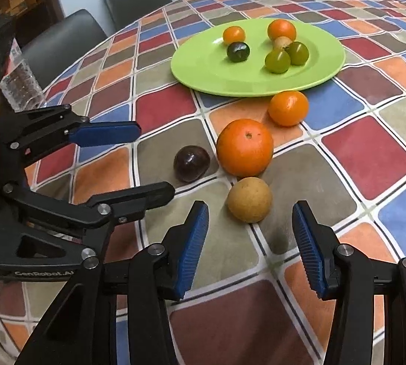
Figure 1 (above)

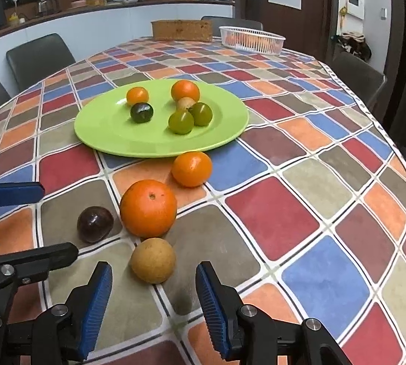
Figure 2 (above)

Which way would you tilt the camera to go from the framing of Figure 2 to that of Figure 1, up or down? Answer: down
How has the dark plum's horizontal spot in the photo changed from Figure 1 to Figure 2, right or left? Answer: left
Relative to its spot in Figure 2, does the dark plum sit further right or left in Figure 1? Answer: right
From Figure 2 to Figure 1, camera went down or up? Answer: down
